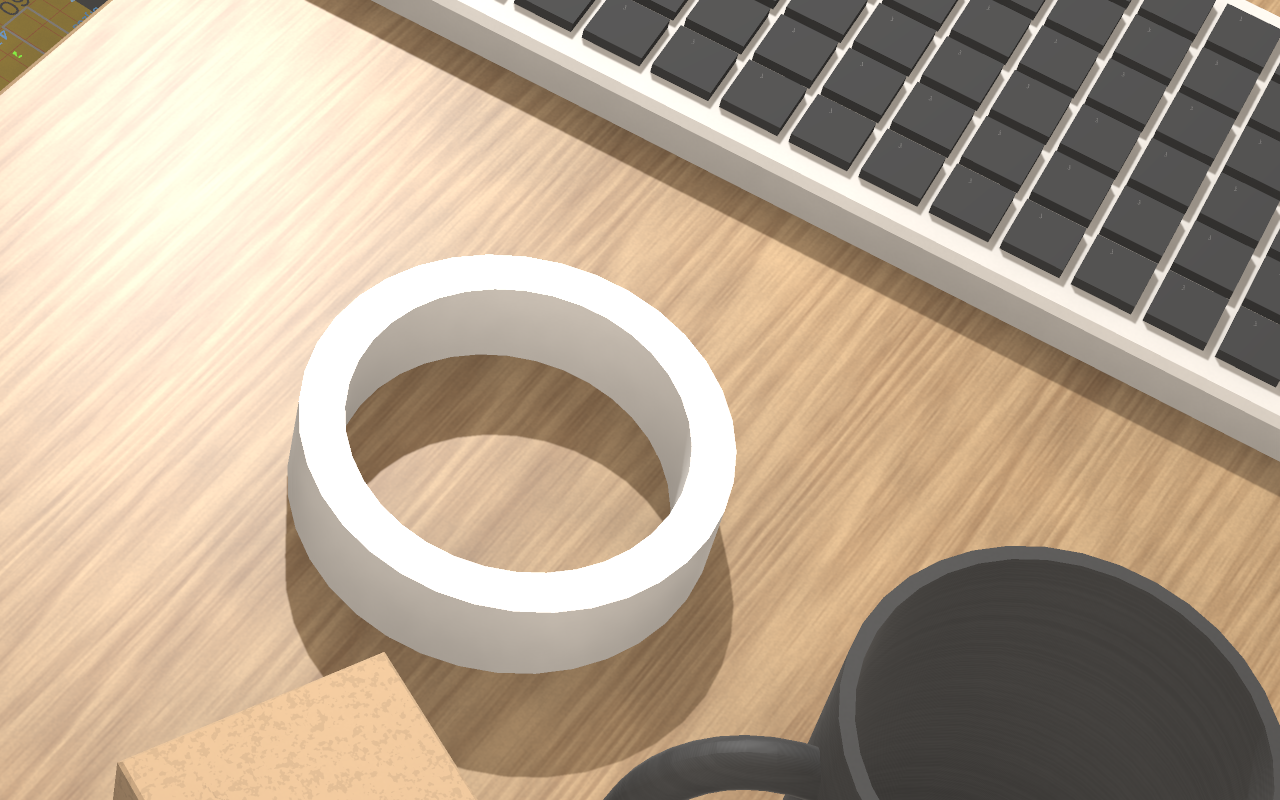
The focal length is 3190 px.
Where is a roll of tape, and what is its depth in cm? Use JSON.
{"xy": [552, 333], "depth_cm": 72.4}
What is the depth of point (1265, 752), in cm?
58.3
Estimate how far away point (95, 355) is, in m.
0.710
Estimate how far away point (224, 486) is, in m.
0.696
